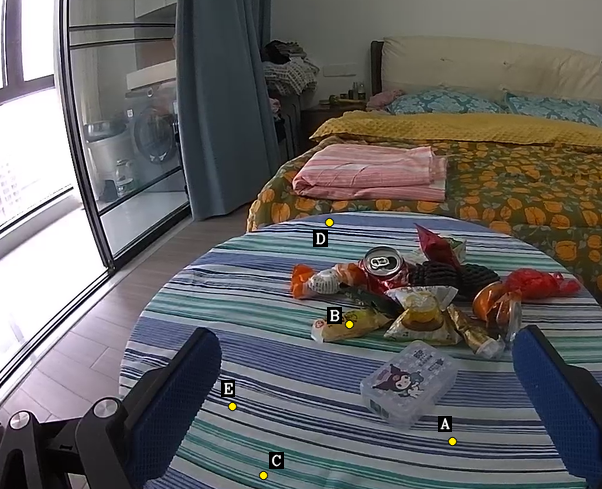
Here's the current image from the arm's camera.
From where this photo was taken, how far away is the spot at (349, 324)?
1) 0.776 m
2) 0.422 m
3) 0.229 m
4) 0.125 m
2
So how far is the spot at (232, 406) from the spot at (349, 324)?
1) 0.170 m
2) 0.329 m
1
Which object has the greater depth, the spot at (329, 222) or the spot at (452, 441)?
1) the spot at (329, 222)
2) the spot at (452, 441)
1
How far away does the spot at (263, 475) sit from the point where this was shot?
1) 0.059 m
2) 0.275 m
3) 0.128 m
2
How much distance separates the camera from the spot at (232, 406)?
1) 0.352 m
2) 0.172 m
1
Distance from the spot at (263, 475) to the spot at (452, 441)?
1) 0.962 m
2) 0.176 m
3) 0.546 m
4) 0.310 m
2
